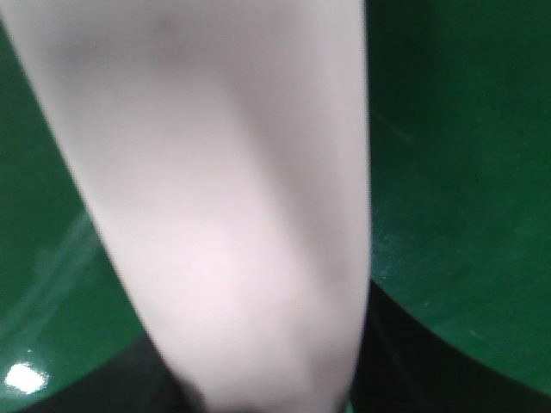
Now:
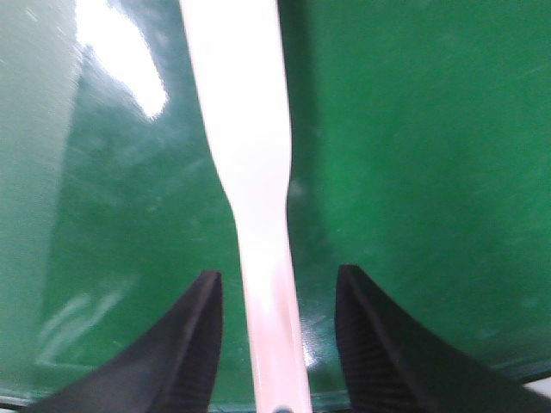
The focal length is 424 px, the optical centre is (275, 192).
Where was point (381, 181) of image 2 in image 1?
[540, 218]
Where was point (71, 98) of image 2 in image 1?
out of view
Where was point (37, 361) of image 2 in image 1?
out of view
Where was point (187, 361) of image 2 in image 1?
on the gripper
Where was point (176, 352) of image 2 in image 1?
on the gripper
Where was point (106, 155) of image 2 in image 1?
out of view
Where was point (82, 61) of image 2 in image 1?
out of view
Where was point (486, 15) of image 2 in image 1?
out of view
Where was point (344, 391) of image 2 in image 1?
out of view
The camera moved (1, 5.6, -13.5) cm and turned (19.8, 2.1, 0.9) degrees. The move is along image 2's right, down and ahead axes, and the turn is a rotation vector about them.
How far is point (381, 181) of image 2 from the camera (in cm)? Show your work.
Same point in image 1: (540, 218)
Lens distortion: small
Without the rotation = (540, 218) rotated by (-19.8, -2.1, -0.9) degrees = (541, 368)
Shift in y = 368 - 181 = 187 px
Pixels from centre = 368 - 192 = 176 px
Depth = (focal length · move down - pixels from centre · move ahead) / shift = (424 · 5.6 - 176 · (-13.5)) / 187 = (2374.4 - (-2376)) / 187 = 4750.4 / 187 = 25.4 cm
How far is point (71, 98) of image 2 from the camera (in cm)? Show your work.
Same point in image 1: out of view, so can't triangulate
Estimated depth ≈ 24.0 cm
